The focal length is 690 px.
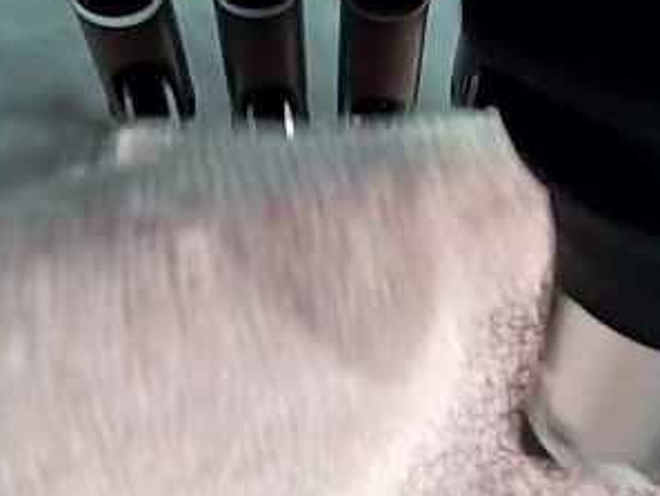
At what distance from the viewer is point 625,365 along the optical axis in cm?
8.0

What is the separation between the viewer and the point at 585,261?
0.073 metres

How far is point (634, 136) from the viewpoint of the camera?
0.195ft

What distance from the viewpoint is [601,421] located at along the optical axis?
3.53 inches

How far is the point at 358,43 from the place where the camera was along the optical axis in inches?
4.82

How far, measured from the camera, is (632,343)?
0.077m

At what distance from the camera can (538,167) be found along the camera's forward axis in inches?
2.79

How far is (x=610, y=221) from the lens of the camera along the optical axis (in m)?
0.065

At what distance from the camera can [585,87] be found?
0.060 m
